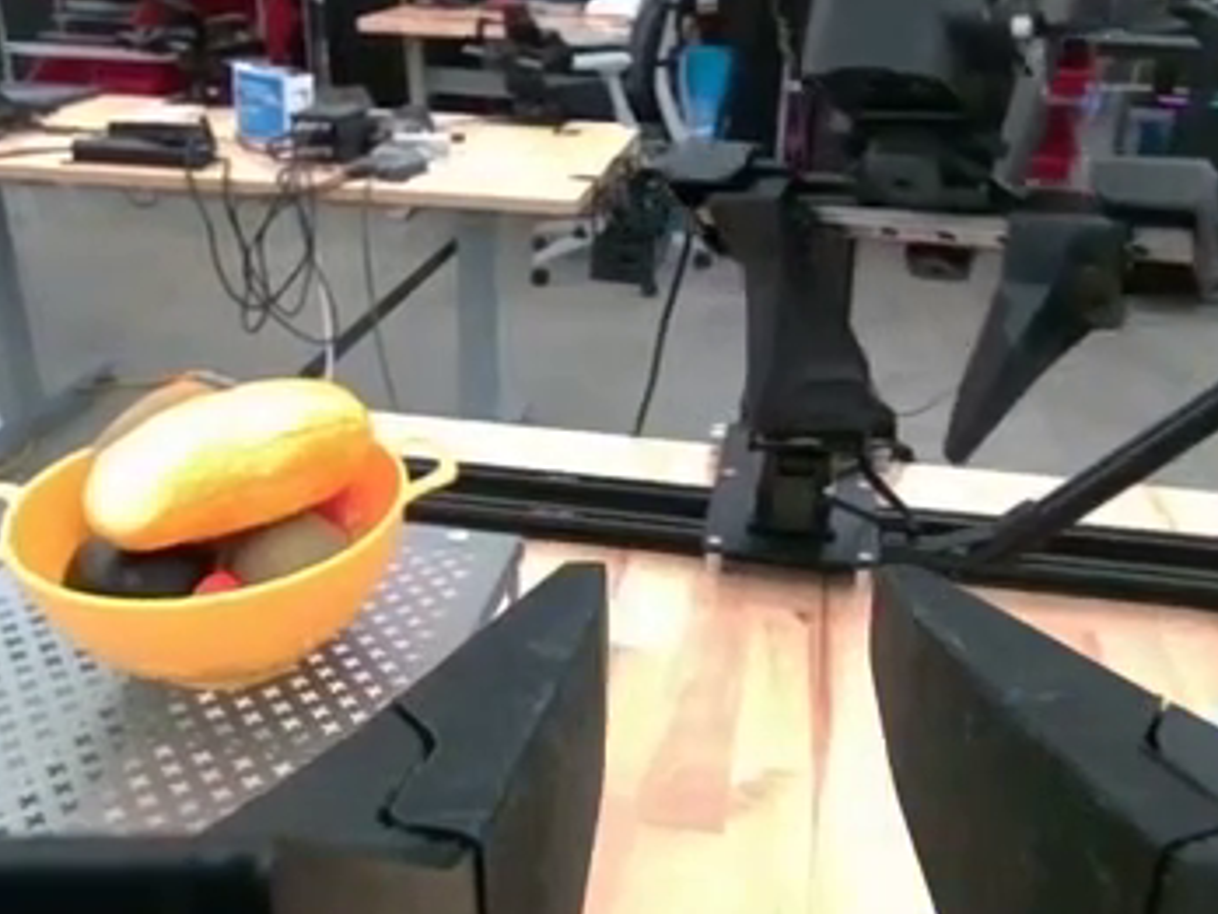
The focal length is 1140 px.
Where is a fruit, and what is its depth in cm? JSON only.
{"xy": [250, 453], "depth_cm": 42.2}
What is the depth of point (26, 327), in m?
2.828
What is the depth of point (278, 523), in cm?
44.7
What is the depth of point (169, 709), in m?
0.440
